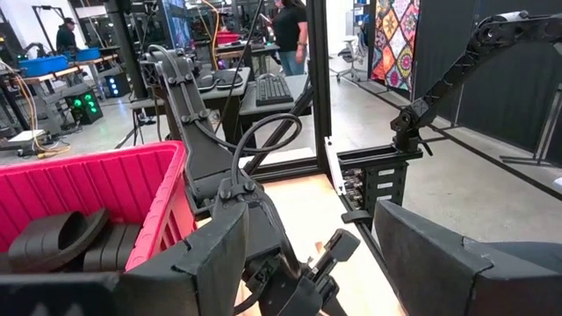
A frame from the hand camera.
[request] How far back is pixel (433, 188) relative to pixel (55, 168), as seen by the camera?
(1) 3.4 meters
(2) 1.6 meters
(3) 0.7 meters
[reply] (2)
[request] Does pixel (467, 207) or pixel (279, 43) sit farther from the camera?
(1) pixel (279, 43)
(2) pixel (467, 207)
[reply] (1)
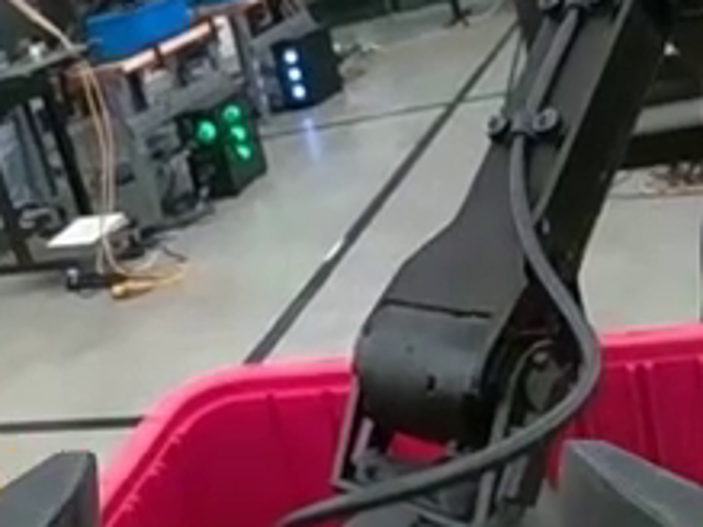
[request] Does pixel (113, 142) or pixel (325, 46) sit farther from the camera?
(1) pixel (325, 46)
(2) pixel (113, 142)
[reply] (1)
